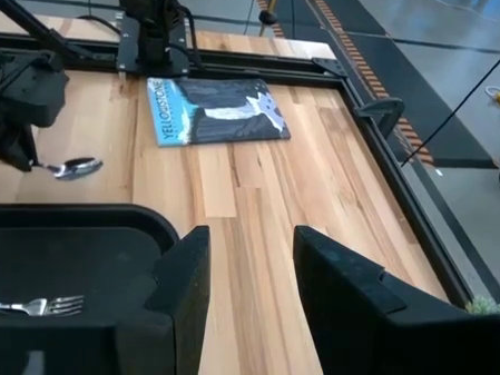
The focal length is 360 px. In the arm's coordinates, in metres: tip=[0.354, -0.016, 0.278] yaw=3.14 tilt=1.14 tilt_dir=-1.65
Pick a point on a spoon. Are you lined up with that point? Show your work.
Spoon: pixel (77, 168)
Going straight down, the gripper lands: below the picture
Offset right in the picture ≈ -0.162 m
Offset up in the picture ≈ 0.279 m
Picture right, in the arm's axes = (cos(yaw), sin(yaw)) = (cos(3.14), sin(3.14)) = (-1.000, 0.002)
Picture up, in the arm's axes = (-sin(yaw), cos(yaw)) = (-0.002, -1.000)
Move = offset right * picture right + offset up * picture up = -0.162 * (-1.000, 0.002) + 0.279 * (-0.002, -1.000) = (0.161, -0.279) m
New position = tip + move = (0.354, -0.016) + (0.161, -0.279) = (0.515, -0.295) m
Distance to move = sqrt(0.161^2 + (-0.279)^2) = 0.322 m
Lined up (within 0.02 m)? 0.322 >= 0.02, so no
